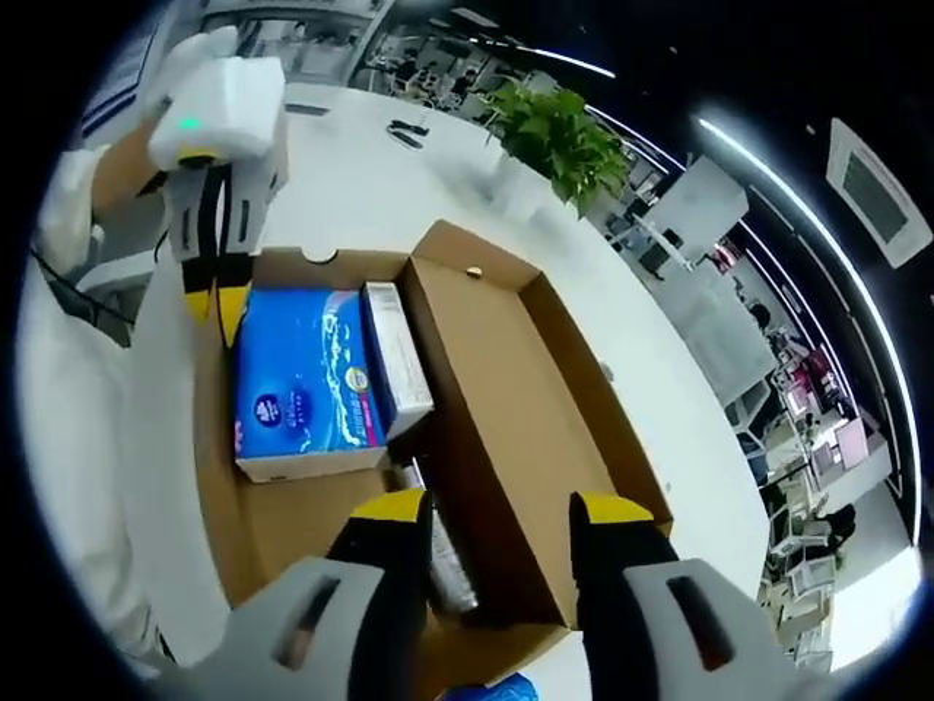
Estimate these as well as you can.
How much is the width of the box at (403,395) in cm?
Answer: Around 3.3 centimeters
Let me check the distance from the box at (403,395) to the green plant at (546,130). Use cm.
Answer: Around 55.9 centimeters
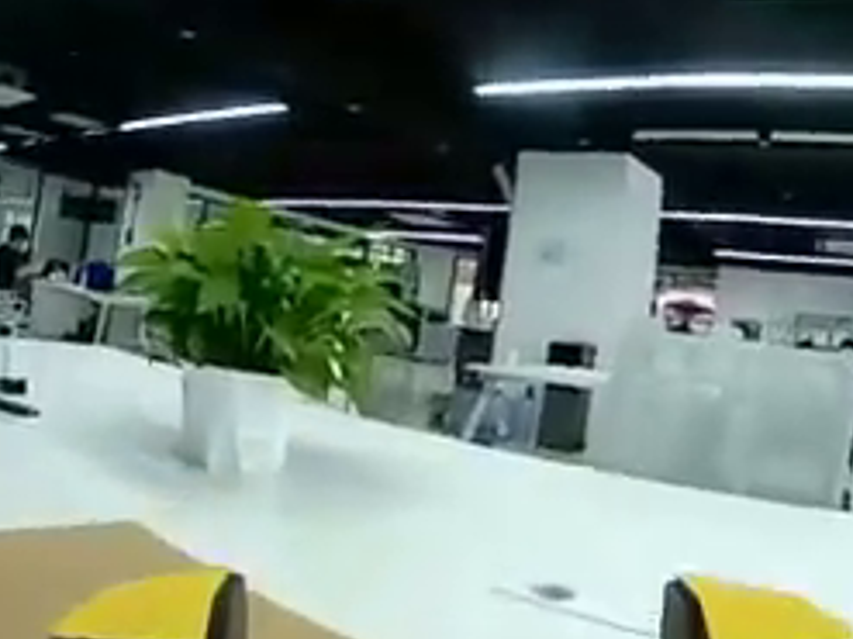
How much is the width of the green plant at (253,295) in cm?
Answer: Around 17.2 centimeters
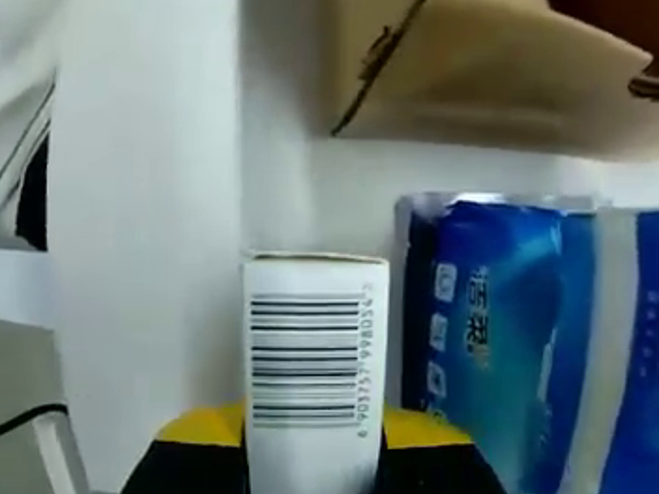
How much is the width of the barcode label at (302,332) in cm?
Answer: Around 2.1 centimeters
